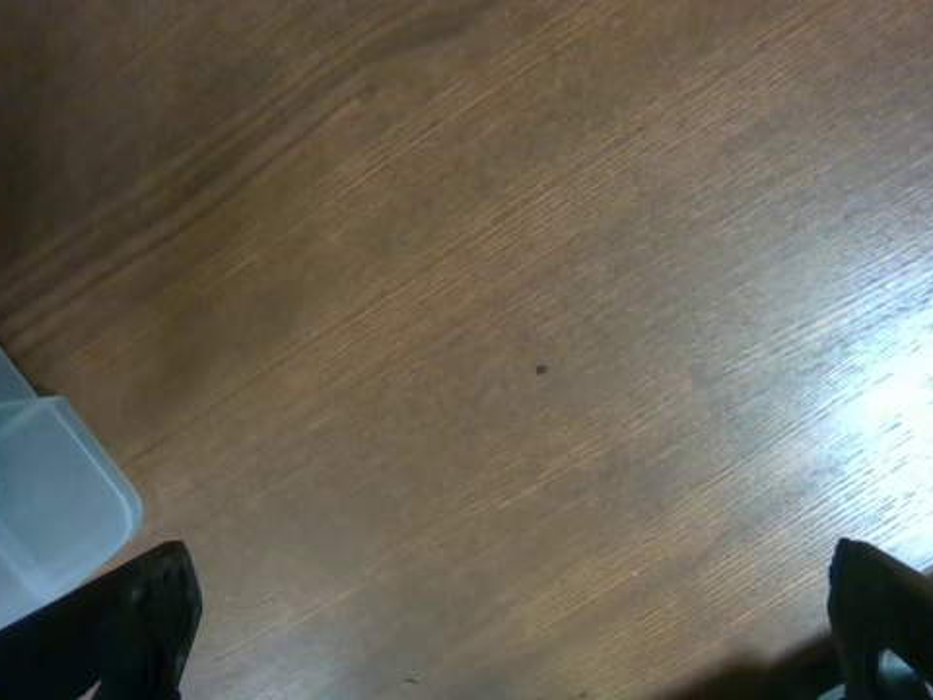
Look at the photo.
The off-center distance of the container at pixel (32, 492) from the gripper centerline is 8.8 in to the left.
The container lies ahead of the gripper tips, along the gripper axis, by 6.6 in.
